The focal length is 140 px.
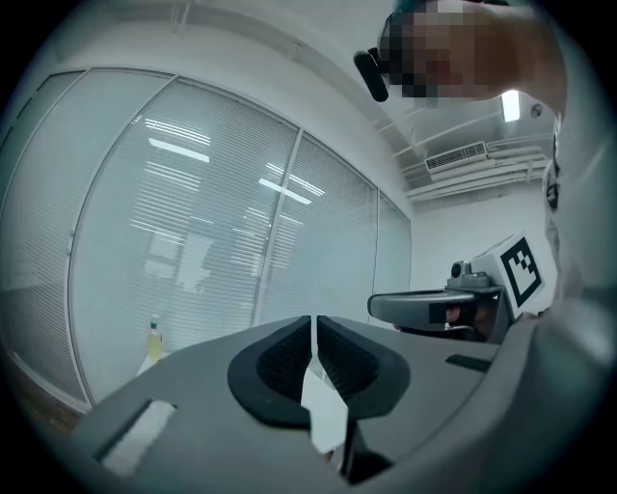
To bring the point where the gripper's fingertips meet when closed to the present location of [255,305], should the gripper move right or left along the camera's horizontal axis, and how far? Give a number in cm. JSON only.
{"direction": "left", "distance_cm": 30.6}

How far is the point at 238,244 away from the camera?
2.429 ft

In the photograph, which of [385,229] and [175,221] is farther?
[385,229]

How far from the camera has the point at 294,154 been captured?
0.950 m

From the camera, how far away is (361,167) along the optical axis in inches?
56.16

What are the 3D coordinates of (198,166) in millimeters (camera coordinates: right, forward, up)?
(-613, 621, 438)

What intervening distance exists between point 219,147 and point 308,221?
737mm

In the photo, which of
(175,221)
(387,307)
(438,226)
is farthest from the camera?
(438,226)

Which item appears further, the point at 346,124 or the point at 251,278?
the point at 346,124

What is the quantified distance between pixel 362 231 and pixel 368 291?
595 mm

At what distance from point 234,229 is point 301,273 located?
0.489 metres

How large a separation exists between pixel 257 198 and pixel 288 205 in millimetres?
203

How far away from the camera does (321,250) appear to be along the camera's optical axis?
104.4 cm

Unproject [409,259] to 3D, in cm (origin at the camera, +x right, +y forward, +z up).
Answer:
(151.3, 197.2, -19.5)

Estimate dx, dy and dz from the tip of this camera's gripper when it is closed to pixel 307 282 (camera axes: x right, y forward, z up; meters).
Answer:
(-0.029, 0.850, -0.189)

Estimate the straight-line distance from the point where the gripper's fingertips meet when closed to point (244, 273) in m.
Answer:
0.744

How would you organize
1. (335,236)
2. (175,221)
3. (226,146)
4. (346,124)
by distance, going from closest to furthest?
(175,221) < (226,146) < (335,236) < (346,124)

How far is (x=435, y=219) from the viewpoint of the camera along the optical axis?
76.76 inches

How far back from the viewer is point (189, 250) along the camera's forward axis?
0.598m

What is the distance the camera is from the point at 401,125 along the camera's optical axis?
148.1cm

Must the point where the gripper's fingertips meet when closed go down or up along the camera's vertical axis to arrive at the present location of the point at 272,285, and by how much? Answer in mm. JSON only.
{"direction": "down", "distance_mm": 176}

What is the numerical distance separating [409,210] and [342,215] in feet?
5.486

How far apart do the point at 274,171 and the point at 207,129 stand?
0.506 metres

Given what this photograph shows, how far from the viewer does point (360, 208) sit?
4.398 feet

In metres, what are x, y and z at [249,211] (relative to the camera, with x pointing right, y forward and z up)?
(-0.346, 0.779, 0.196)

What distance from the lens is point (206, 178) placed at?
650mm

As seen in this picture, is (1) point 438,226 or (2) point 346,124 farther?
(1) point 438,226
